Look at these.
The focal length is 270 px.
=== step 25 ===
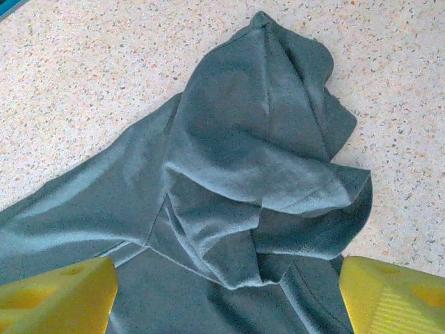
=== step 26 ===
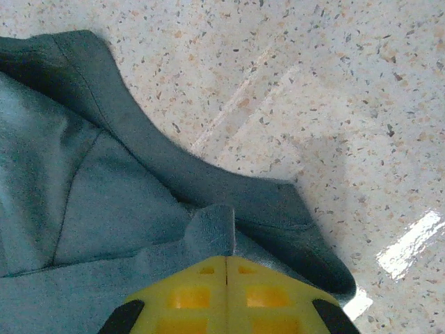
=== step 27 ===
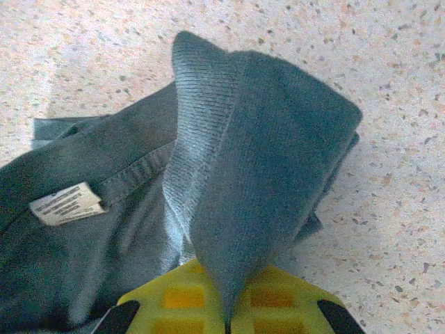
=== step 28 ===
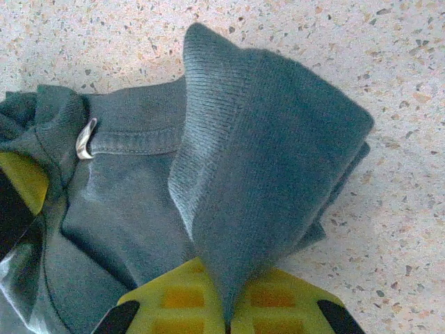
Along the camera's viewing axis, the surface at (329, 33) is 11.9 cm out.
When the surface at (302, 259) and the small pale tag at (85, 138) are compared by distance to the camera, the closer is the surface at (302, 259).
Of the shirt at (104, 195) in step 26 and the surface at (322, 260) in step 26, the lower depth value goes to the surface at (322, 260) in step 26.
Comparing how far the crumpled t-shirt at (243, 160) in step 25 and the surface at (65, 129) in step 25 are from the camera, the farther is the surface at (65, 129) in step 25.
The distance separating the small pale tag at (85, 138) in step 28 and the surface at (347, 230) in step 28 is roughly 14.2 cm.
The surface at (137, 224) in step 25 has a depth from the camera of 24.8 cm.
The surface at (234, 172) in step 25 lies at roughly 20.4 cm from the camera.
